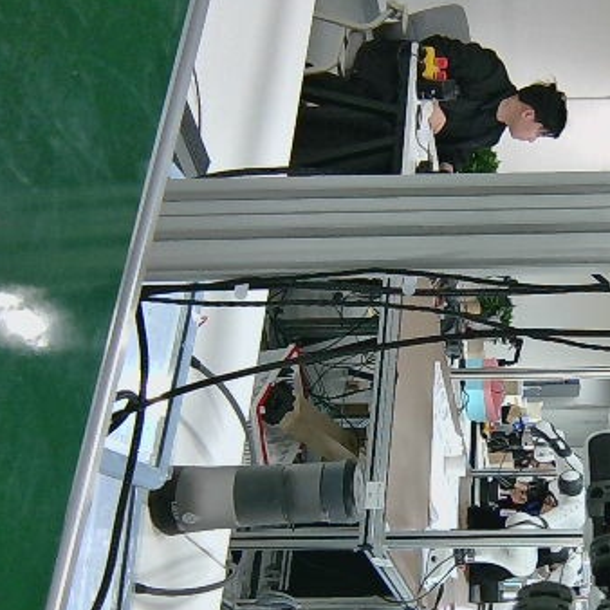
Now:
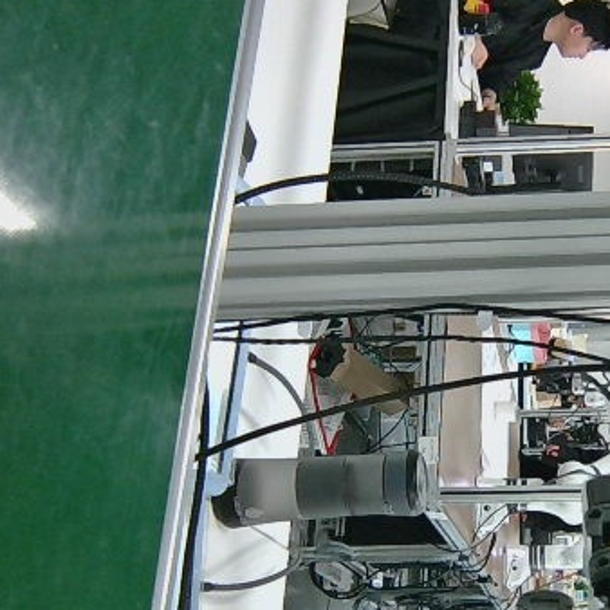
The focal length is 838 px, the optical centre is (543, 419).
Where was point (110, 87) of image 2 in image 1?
[68, 1]
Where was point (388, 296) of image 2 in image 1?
[321, 261]
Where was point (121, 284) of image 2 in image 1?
[67, 167]
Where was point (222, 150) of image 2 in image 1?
[167, 91]
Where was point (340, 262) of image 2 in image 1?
[276, 229]
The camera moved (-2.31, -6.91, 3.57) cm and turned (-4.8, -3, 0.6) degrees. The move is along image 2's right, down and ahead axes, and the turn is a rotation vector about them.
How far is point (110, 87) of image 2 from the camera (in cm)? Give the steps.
In image 1: (68, 1)
Lens distortion: small
Corrected for the turn = (68, 1) rotated by (4.8, 3, -0.6) degrees = (99, -72)
Disparity in y = -72 - 87 = -159 px
Pixels from centre = -72 - 419 = -491 px
Depth = (focal length * move down - pixels from centre * move ahead) / disparity = (838 * (-6.91) - (-491) * 3.57) / (-159) = (-5790.58 - (-1752.87)) / (-159) = -4037.71 / (-159) = 25.4 cm
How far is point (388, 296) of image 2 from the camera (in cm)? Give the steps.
In image 1: (321, 261)
Lens distortion: small
Corrected for the turn = (321, 261) rotated by (4.8, 3, -0.6) degrees = (362, 192)
Disparity in y = 192 - 296 = -104 px
Pixels from centre = 192 - 419 = -227 px
Depth = (focal length * move down - pixels from centre * move ahead) / disparity = (838 * (-6.91) - (-227) * 3.57) / (-104) = (-5790.58 - (-810.39)) / (-104) = -4980.19 / (-104) = 47.9 cm
